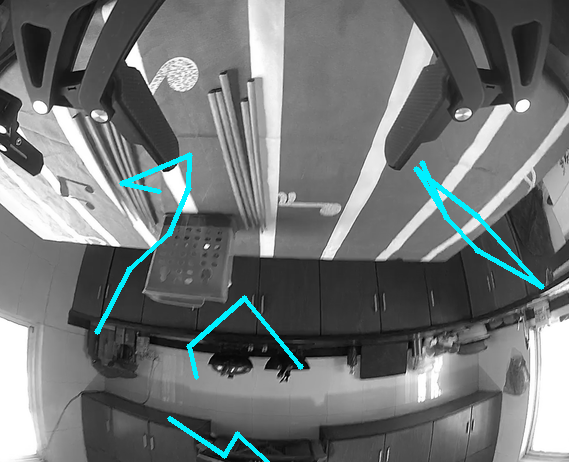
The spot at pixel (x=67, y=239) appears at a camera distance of 0.50 m.
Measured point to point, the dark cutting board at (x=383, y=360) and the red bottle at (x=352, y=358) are 0.26 m apart.
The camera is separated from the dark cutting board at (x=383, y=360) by 1.64 m.
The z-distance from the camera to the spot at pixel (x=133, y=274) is 1.49 m.
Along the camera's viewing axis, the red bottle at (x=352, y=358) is 1.66 m out.
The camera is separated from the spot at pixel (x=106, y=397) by 1.34 m.
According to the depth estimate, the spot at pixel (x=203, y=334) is 1.32 m from the camera.
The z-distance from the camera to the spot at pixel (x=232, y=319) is 1.37 m.
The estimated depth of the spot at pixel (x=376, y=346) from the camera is 1.69 m.
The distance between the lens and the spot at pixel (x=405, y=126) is 0.09 m.
